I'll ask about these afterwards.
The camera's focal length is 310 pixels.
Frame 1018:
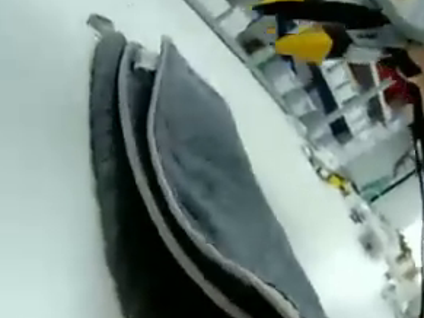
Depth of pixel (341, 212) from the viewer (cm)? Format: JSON {"result_cm": 111.6}
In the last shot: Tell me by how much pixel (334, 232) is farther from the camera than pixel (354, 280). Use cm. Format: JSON {"result_cm": 13.6}
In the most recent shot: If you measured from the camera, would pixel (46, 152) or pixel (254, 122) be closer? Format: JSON {"result": "pixel (46, 152)"}
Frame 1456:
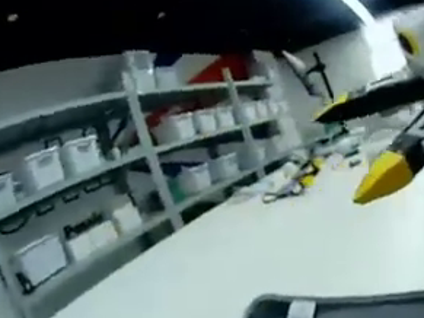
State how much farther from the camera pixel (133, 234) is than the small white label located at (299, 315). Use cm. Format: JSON {"result_cm": 208.6}
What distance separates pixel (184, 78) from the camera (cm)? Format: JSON {"result_cm": 428.9}
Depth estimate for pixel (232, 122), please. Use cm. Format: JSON {"result_cm": 373.2}
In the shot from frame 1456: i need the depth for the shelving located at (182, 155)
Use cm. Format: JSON {"result_cm": 383.6}
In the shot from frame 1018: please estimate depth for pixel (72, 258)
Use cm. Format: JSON {"result_cm": 12.1}
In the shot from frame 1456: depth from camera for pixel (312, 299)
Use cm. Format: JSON {"result_cm": 34.6}
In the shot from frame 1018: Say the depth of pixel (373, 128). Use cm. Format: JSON {"result_cm": 461.8}
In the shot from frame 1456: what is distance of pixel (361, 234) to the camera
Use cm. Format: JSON {"result_cm": 52.6}
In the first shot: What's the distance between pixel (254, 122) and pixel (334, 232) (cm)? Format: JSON {"result_cm": 32.2}
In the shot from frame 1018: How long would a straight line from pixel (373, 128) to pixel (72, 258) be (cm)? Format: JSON {"result_cm": 526.6}
